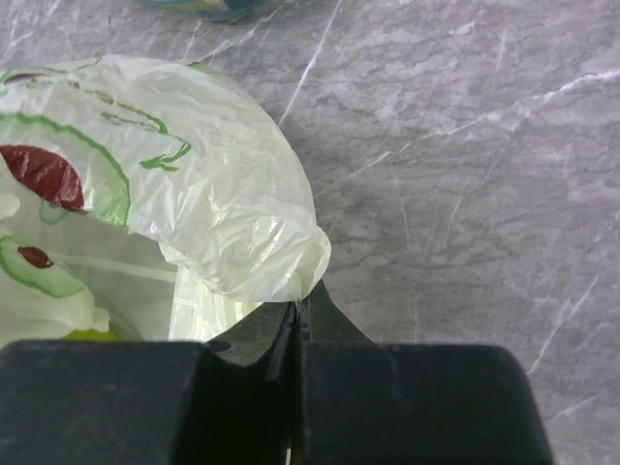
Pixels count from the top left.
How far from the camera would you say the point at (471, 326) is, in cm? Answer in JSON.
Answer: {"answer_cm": 24.4}
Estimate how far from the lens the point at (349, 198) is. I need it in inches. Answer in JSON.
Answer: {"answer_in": 10.6}
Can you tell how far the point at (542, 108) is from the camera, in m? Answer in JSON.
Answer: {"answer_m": 0.245}
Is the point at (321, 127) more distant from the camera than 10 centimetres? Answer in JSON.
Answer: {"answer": true}
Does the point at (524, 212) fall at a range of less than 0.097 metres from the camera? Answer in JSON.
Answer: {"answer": false}
